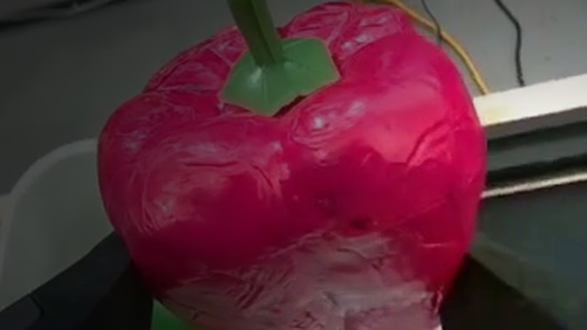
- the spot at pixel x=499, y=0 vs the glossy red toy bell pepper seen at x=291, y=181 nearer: glossy red toy bell pepper seen at x=291, y=181
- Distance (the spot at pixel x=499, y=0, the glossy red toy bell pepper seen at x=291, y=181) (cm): 140.0
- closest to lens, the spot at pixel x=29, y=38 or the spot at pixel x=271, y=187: spot at pixel x=271, y=187
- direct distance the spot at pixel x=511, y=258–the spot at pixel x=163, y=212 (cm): 5.6
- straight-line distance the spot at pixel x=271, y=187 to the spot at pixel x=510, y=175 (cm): 16.8
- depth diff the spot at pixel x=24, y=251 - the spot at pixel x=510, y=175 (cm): -5.6
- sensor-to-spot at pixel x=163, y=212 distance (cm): 8.0
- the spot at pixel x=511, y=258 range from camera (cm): 9.2
